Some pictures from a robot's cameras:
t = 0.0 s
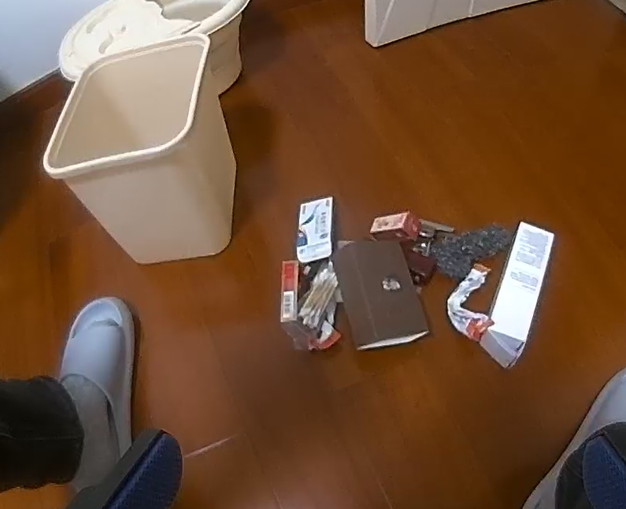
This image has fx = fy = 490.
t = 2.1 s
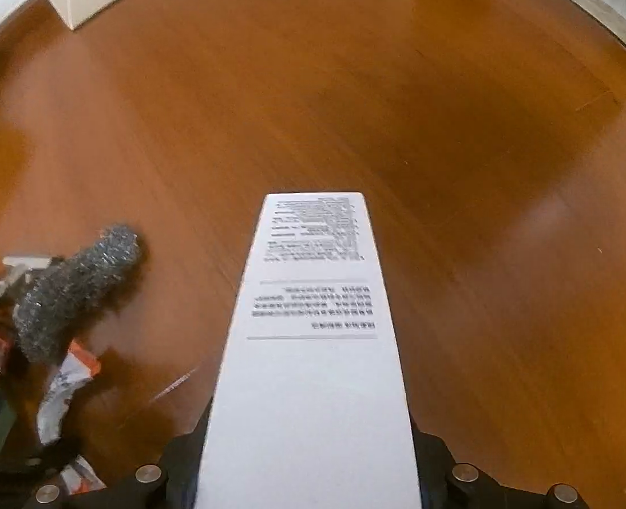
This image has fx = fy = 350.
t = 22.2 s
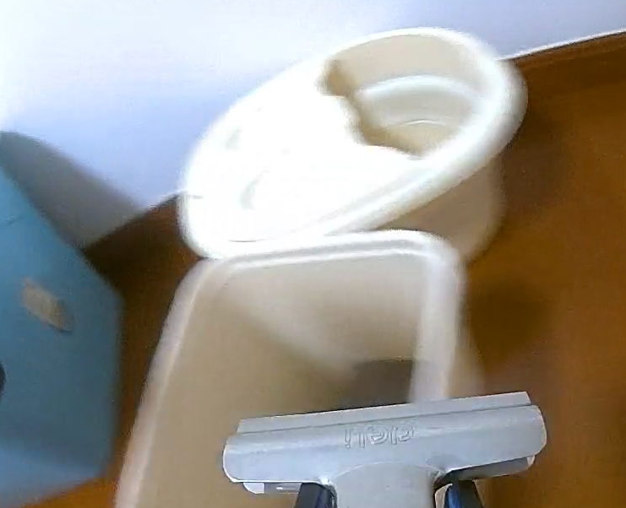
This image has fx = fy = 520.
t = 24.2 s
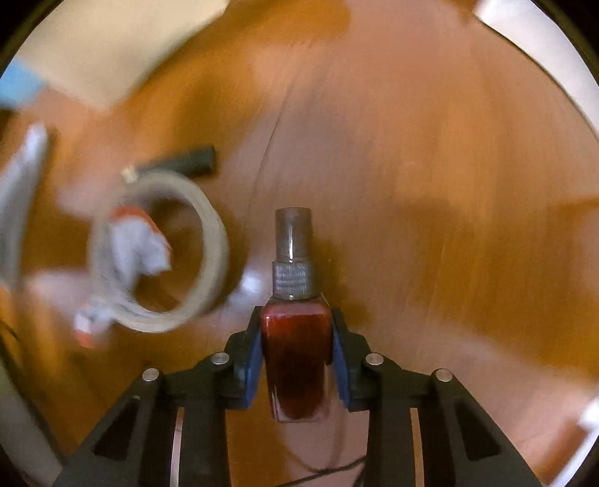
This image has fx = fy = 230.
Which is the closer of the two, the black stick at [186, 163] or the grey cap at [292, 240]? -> The grey cap
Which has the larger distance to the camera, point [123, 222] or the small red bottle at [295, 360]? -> Point [123, 222]
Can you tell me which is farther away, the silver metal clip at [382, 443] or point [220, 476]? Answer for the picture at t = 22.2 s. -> Point [220, 476]
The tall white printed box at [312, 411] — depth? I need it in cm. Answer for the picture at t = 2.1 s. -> 8.5 centimetres
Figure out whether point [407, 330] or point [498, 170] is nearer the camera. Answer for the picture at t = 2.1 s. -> Point [407, 330]
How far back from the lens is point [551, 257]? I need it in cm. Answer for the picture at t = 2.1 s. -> 20.5 centimetres
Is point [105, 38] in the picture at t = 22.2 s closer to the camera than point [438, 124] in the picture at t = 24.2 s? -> No
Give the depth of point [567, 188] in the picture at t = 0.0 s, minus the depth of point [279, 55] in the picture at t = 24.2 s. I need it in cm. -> 61.5 centimetres
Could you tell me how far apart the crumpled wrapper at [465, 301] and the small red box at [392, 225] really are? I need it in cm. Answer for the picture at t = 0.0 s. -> 15.0 centimetres
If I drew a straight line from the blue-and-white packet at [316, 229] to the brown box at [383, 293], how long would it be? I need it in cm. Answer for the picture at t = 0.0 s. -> 14.1 centimetres
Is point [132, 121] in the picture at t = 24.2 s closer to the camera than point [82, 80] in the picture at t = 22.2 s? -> Yes
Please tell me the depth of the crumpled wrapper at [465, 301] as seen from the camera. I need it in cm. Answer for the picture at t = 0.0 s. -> 65.0 centimetres
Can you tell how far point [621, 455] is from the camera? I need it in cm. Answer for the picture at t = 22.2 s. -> 38.7 centimetres
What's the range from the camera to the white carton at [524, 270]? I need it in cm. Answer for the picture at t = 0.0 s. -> 61.5 centimetres
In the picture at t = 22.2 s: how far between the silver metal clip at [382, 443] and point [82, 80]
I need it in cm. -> 65.3 centimetres
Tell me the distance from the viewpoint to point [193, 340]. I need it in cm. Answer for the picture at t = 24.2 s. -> 11.9 centimetres
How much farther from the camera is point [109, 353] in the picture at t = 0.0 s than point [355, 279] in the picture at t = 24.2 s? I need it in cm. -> 49.3 centimetres
